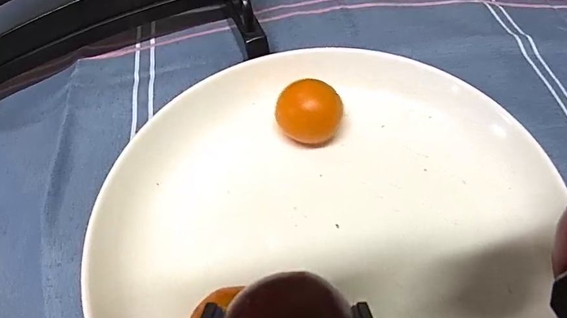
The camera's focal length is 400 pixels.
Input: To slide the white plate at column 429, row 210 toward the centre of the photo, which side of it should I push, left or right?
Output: Right
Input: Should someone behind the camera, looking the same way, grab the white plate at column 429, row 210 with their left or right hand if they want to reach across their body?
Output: Left
